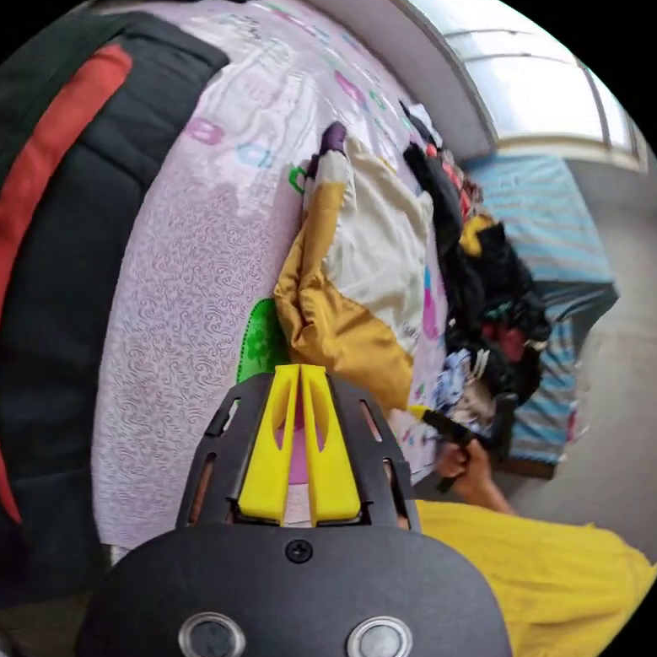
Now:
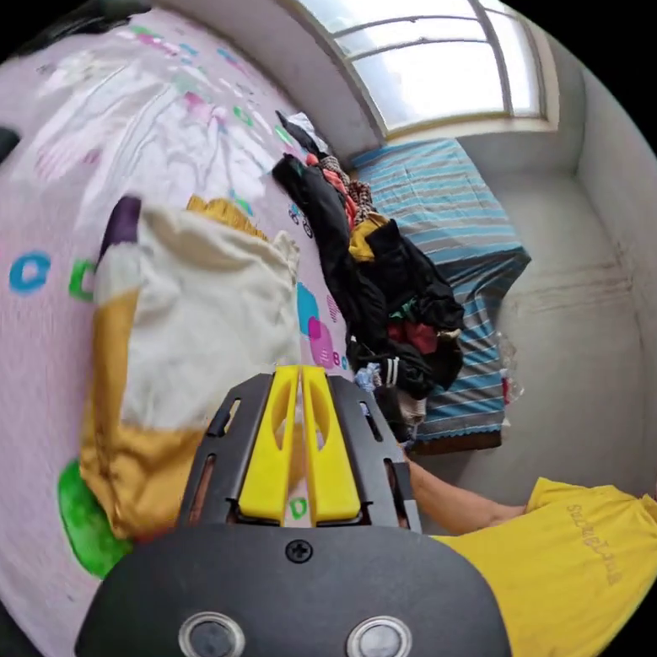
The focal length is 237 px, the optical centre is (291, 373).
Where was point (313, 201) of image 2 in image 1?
[434, 187]
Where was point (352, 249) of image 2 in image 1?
[462, 240]
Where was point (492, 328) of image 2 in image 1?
[574, 356]
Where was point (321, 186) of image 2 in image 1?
[441, 175]
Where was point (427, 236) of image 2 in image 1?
[528, 249]
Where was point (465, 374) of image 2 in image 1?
[539, 397]
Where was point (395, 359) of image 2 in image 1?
[485, 352]
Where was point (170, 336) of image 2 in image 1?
[359, 240]
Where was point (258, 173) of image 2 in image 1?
[394, 151]
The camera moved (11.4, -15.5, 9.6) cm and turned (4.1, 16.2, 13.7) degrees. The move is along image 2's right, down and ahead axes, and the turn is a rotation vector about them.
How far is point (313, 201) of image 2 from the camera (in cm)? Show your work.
Match in image 1: (434, 187)
Lens distortion: too large to triangulate
Depth by eye: about 90.5 cm
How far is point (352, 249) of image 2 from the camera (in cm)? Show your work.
Match in image 1: (462, 240)
Lens distortion: too large to triangulate
Depth by eye: about 111.7 cm
